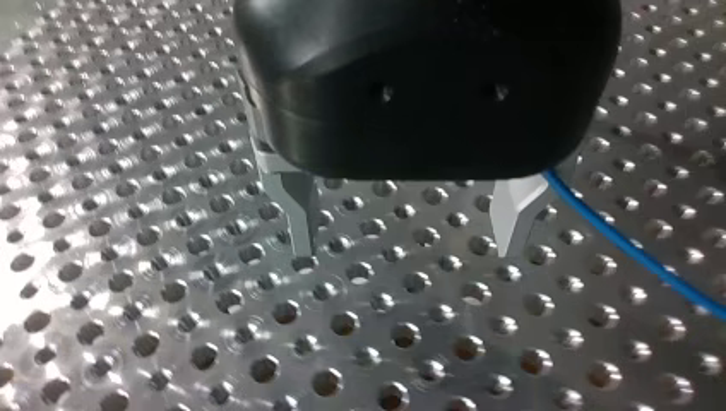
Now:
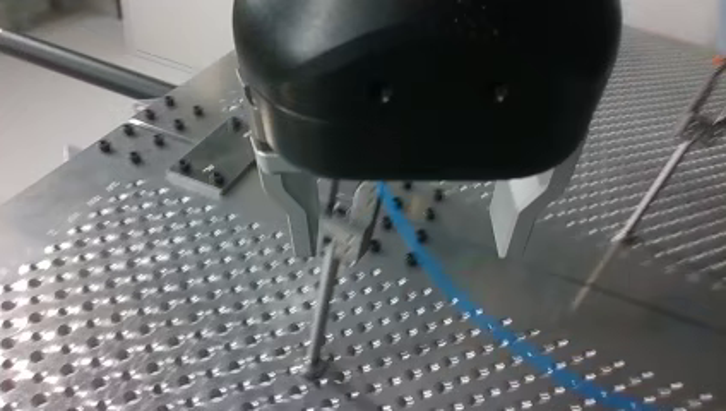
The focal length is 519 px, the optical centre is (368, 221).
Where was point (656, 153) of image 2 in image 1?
out of view
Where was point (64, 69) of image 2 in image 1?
out of view
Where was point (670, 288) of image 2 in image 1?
out of view
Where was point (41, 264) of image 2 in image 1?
[33, 32]
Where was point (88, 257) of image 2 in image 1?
[83, 18]
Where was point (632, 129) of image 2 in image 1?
out of view
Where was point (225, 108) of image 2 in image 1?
out of view
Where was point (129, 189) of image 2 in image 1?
out of view
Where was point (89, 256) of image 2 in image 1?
[85, 15]
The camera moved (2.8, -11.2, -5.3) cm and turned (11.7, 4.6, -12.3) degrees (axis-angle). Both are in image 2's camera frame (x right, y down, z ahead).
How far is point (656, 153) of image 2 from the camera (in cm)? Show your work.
Match in image 1: out of view, so can't triangulate
Estimated depth ~ 59.5 cm
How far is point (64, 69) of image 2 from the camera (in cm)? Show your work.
Match in image 1: out of view, so can't triangulate
Estimated depth ~ 59.6 cm
